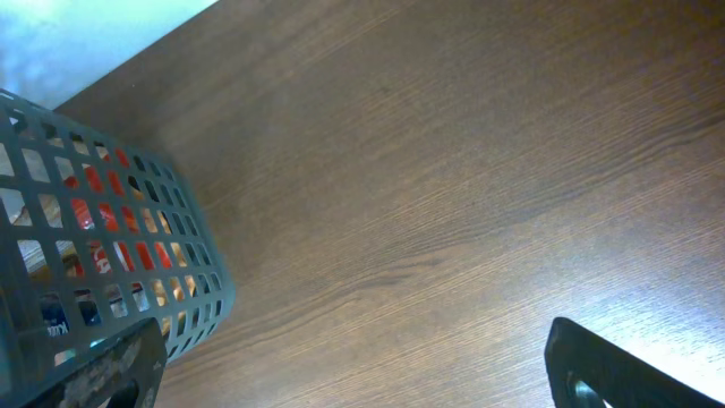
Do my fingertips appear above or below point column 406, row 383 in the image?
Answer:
Above
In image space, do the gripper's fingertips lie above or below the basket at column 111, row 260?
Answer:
Below
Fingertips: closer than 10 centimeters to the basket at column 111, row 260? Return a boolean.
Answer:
False
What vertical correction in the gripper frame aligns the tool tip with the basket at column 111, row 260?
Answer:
Down 8.0 centimeters
